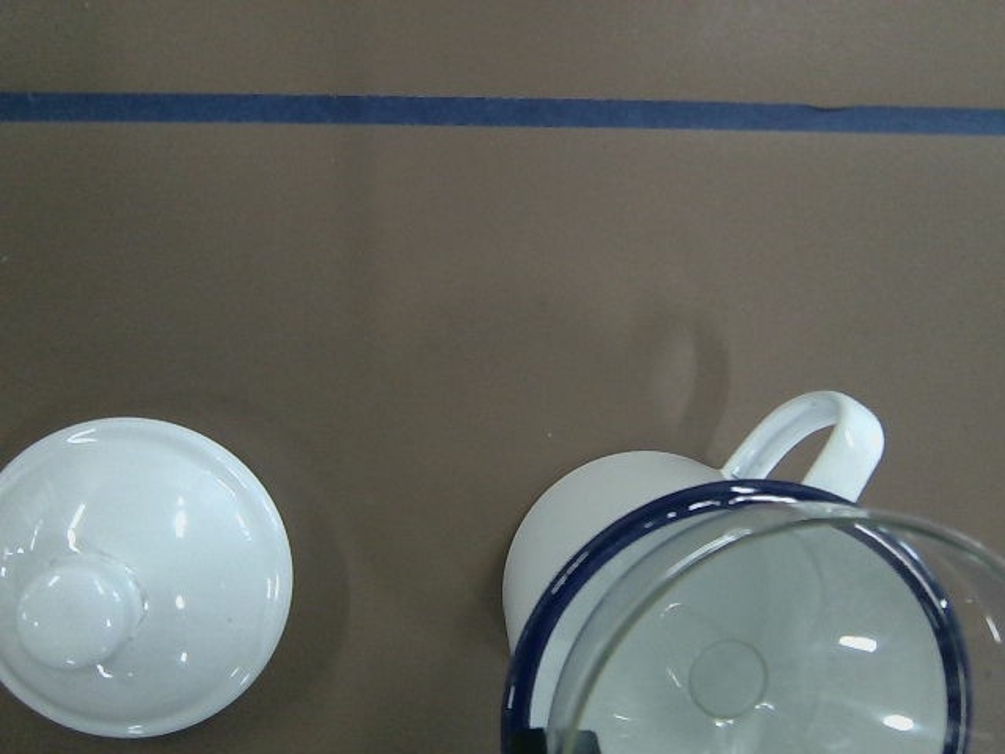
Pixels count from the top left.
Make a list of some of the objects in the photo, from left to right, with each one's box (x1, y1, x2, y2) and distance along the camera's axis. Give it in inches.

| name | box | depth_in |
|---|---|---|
| blue tape strip | [0, 93, 1005, 135] | 9.7 |
| white ceramic lid | [0, 418, 292, 737] | 8.9 |
| white enamel mug | [502, 391, 884, 650] | 9.0 |

